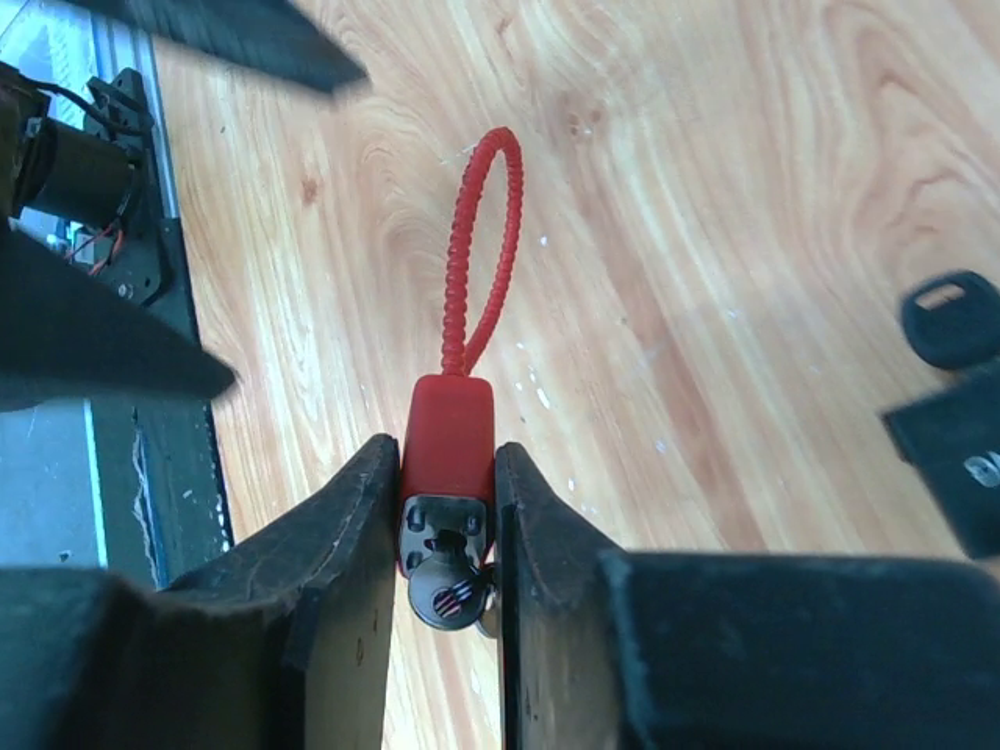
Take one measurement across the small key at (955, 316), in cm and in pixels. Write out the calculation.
Actual size: about 2.8 cm
Endpoints: (942, 275), (972, 365)
Size in pixels = sqrt((972 - 942)^2 + (365 - 275)^2) = 95 px
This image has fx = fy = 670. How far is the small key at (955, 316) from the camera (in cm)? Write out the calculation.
Depth = focal length * actual size / size in pixels = 670 * 2.8 / 95 = 19.7 cm
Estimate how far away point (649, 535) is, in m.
0.256
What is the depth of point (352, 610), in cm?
8.3
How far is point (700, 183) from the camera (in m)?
0.264
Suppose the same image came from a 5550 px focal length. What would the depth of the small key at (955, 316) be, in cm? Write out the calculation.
Depth = focal length * actual size / size in pixels = 5550 * 2.8 / 95 = 163.6 cm
